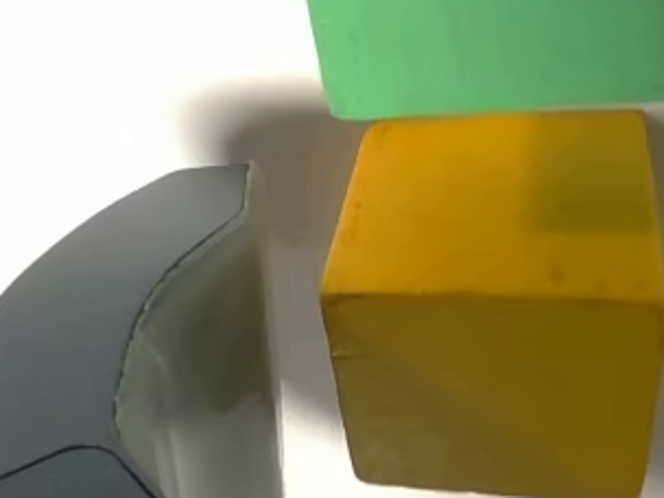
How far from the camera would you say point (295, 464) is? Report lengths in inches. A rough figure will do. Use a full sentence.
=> In this image, the depth of point (295, 464) is roughly 8 in.
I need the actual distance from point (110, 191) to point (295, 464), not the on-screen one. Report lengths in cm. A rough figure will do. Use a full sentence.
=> Between point (110, 191) and point (295, 464), the distance is 8 cm.
